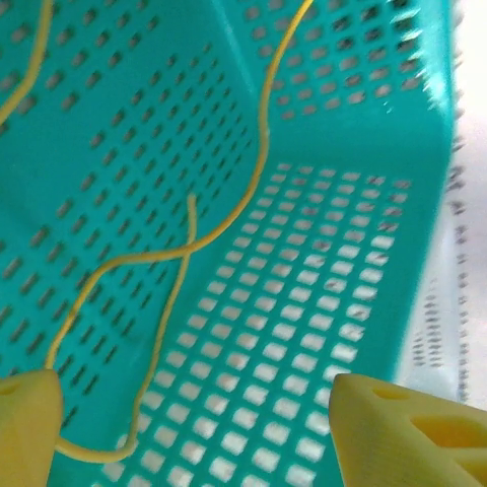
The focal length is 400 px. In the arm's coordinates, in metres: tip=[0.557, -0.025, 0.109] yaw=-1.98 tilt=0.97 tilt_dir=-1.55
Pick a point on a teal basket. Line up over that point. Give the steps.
Teal basket: at (136, 117)
Where the gripper would land: (14, 327)
Offset right in the picture: about 0.057 m
Offset up in the picture: about 0.082 m
Picture right, in the arm's axes = (cos(yaw), sin(yaw)) = (cos(-1.98), sin(-1.98)) = (-0.398, -0.917)
Picture up, in the arm's axes = (-sin(yaw), cos(yaw)) = (0.917, -0.398)
Move = offset right * picture right + offset up * picture up = 0.057 * (-0.398, -0.917) + 0.082 * (0.917, -0.398) = (0.053, -0.085) m
Target = tip + move = (0.557, -0.025) + (0.053, -0.085) = (0.610, -0.110) m
Length of the move = sqrt(0.053^2 + (-0.085)^2) = 0.100 m
Lined up already (within 0.02 m)? 0.100 >= 0.02, so no
